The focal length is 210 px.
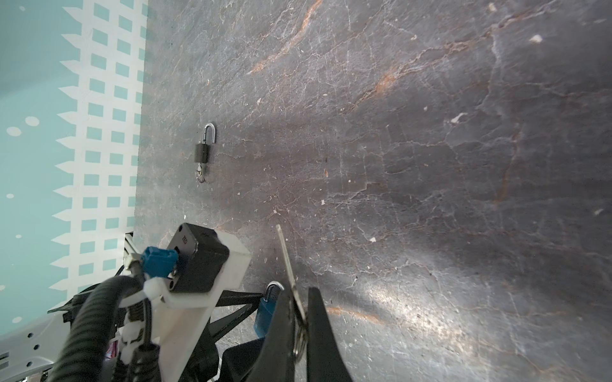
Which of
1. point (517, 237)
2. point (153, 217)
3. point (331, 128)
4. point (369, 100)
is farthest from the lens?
point (153, 217)

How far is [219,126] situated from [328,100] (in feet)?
0.63

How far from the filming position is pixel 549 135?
10.9cm

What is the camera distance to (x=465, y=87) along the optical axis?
0.432 ft

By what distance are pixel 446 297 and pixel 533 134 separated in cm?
9.9

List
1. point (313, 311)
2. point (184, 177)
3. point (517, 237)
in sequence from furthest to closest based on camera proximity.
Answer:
point (184, 177) > point (517, 237) > point (313, 311)

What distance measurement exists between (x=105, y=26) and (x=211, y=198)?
0.63 metres

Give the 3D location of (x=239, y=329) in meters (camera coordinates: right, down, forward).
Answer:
(-0.078, 0.175, 0.273)

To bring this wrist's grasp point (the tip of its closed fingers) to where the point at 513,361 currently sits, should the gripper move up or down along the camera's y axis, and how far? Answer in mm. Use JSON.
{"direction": "down", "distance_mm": 40}

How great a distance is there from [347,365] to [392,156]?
0.536 ft

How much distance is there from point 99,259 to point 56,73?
477 mm

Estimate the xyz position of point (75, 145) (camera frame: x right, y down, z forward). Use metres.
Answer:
(-0.599, -0.092, 0.567)

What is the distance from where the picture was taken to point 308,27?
0.21 meters

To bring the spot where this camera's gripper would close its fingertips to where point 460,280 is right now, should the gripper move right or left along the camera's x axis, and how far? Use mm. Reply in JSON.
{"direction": "right", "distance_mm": 99}

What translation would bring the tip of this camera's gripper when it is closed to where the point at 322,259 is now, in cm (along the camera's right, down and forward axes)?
(2.1, 1.5, 10.1)

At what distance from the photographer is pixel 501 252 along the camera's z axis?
0.12m

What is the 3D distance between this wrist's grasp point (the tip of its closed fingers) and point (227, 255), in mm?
64

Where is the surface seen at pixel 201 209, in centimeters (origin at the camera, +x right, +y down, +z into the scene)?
(-16.1, 4.1, 34.8)

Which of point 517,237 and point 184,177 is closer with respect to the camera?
point 517,237

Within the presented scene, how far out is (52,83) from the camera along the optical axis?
1.719 feet

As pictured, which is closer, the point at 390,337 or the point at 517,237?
the point at 517,237

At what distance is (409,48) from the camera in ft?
0.50

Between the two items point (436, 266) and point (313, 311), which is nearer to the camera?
point (313, 311)

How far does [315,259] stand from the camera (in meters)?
0.20

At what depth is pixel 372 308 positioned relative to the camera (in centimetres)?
16.5

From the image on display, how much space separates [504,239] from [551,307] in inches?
1.33

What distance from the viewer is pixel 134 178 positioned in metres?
0.67
